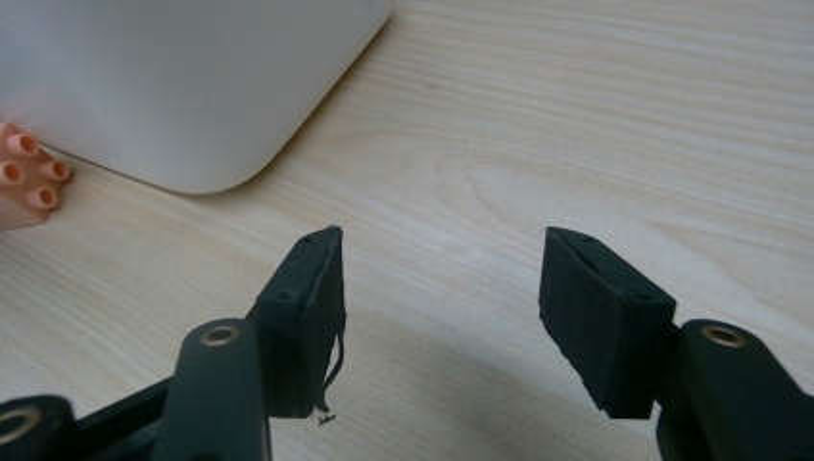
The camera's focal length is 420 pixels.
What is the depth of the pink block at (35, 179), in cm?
18.5
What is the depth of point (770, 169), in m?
0.152
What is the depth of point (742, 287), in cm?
13.1
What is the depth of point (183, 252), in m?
0.165
